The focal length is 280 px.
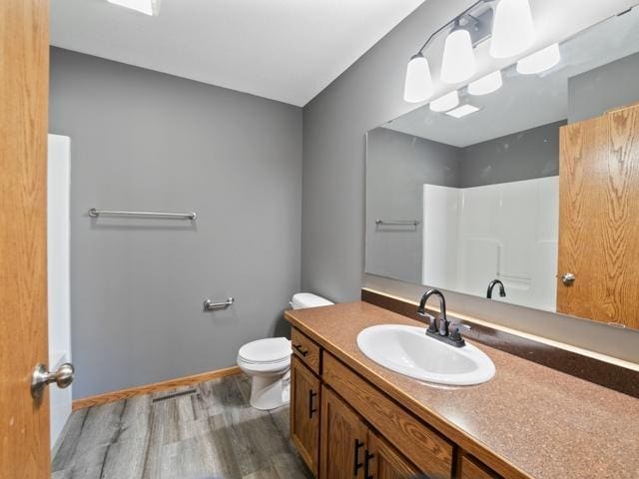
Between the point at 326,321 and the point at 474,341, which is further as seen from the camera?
the point at 326,321

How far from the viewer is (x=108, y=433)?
1.73 m

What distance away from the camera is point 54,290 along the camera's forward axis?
176 centimetres

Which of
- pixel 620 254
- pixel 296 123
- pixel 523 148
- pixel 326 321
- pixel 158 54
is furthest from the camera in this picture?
pixel 296 123

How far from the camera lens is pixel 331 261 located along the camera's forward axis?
88.7 inches

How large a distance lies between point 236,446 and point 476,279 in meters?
1.60

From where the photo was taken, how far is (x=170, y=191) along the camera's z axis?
218cm

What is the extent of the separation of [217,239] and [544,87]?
2.20m

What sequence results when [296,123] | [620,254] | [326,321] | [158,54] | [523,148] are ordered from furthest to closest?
[296,123] > [158,54] > [326,321] > [523,148] > [620,254]

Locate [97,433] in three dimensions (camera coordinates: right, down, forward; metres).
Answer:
(-1.35, 1.18, 1.73)

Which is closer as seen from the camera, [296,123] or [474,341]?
[474,341]

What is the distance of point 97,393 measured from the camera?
1997 mm

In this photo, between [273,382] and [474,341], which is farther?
[273,382]

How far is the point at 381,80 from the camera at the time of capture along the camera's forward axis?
5.74 feet

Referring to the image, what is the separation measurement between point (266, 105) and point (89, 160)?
1399mm

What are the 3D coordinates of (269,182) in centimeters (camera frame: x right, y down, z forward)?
(-45, -52, 256)

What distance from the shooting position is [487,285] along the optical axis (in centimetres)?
123

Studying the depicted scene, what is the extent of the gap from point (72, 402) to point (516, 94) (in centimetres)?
308

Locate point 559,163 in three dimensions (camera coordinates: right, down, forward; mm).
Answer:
(839, -267, 993)

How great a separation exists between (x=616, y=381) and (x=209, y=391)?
91.1 inches

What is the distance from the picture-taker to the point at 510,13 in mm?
1048

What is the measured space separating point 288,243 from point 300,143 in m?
0.96

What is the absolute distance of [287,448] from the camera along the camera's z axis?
1.63 metres
